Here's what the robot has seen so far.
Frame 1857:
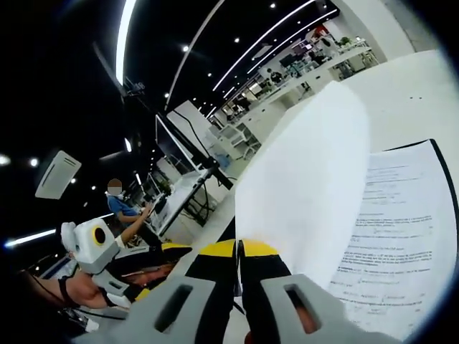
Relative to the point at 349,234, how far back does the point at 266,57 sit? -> 4.26 metres.
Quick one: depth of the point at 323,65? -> 1.69 metres.
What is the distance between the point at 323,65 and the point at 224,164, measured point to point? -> 3.24 metres.
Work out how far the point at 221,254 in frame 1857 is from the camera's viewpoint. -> 0.08 metres.
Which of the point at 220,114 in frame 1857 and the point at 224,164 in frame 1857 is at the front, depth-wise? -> The point at 224,164 in frame 1857.
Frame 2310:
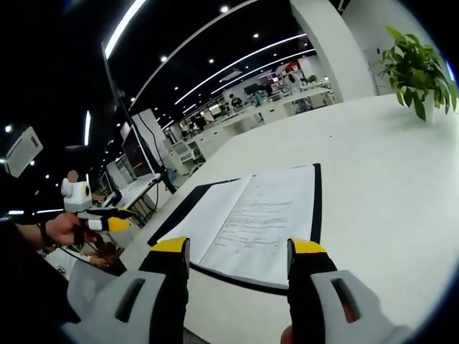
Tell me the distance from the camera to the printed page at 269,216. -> 0.28 metres.
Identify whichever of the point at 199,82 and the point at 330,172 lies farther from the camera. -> The point at 199,82.
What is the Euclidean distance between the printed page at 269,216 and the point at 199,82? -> 5.58 metres.
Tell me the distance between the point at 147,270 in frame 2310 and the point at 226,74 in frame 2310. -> 6.54 metres.
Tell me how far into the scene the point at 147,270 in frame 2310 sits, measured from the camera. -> 0.06 metres.
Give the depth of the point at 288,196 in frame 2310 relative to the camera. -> 0.30 metres.
